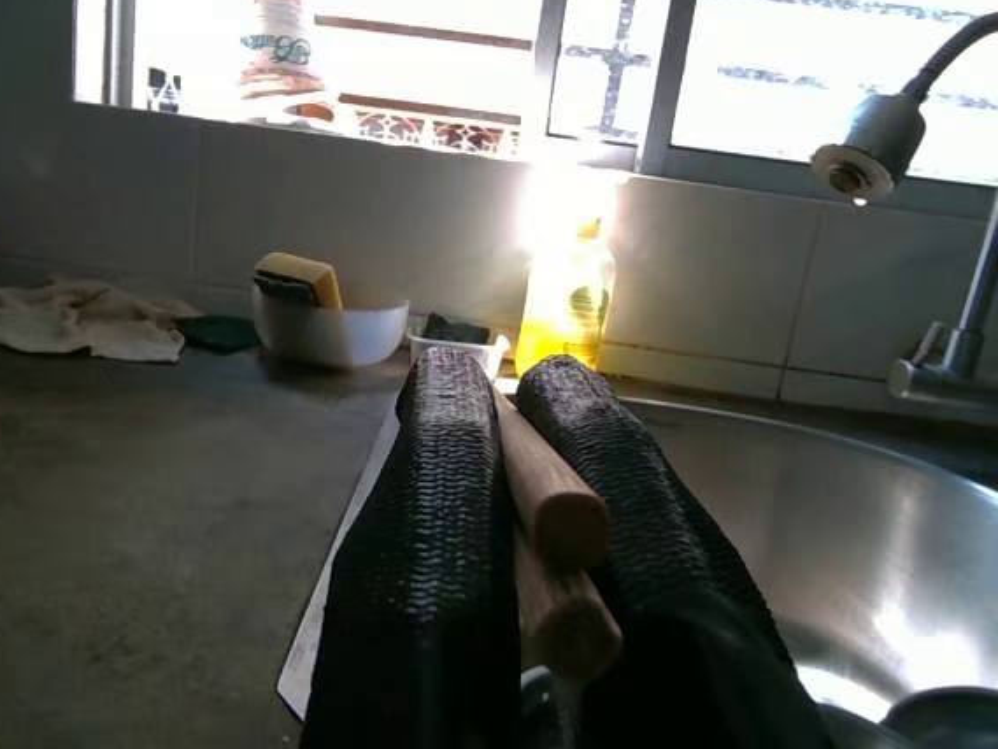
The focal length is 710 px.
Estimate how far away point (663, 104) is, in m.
0.714
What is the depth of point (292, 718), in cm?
22.2
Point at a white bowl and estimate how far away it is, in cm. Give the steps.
Pixel: (299, 332)
Edges: (255, 324), (402, 338)
Size in the image = sqrt((402 - 255)^2 + (338 - 324)^2) = 148 px
Actual size ≈ 12.4 cm
Distance = focal length * actual size / size in the image = 710 * 12.4 / 148 = 59.5 cm
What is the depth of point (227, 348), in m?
0.618
